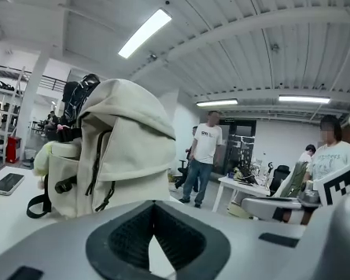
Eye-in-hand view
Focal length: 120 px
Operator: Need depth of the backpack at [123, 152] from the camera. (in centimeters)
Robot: 22.0 cm
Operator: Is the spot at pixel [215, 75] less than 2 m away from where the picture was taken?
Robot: No
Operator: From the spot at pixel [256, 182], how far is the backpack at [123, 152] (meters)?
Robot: 1.491 m
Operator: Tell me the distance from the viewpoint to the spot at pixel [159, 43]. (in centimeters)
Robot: 185.7 cm
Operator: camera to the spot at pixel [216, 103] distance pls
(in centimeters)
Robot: 318.6 cm
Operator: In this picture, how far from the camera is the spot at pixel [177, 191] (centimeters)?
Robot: 264.7 cm
